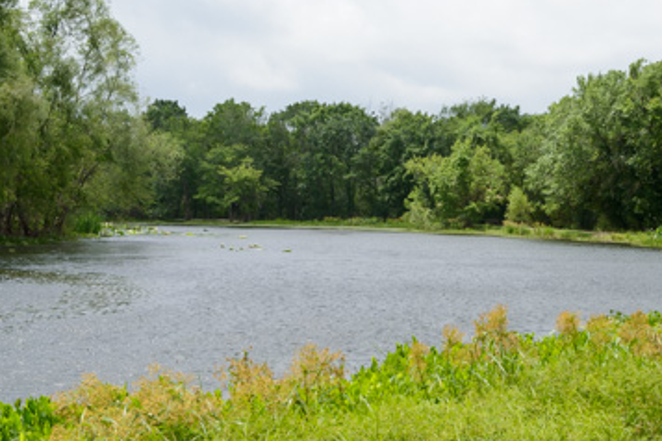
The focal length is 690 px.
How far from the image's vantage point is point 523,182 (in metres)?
68.3

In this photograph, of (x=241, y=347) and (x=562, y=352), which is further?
(x=241, y=347)

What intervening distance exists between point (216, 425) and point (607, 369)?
424cm

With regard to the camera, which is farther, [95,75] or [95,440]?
[95,75]

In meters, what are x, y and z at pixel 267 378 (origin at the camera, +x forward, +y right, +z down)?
(5.31, -0.47, 1.21)

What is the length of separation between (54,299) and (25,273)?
23.7ft

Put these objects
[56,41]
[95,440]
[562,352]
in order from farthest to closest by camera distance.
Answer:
[56,41] → [562,352] → [95,440]

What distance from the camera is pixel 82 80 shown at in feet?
160

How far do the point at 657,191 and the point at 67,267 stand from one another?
149 feet

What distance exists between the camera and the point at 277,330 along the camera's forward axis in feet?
46.9

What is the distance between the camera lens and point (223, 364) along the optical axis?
11.2 metres

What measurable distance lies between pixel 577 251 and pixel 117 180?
1317 inches

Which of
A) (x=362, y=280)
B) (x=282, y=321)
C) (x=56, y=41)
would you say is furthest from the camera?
(x=56, y=41)

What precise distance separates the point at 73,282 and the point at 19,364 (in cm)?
1199

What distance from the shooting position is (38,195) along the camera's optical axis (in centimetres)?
4068

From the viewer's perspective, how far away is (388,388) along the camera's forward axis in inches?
248

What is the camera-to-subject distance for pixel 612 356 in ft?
24.8

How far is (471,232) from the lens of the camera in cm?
6813

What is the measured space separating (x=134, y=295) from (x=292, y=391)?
15.6m

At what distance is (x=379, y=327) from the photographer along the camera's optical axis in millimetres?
14552

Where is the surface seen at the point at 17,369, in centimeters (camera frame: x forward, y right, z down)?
(1100, -472, 229)

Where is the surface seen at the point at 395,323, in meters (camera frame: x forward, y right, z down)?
(14.96, 1.42, 2.25)
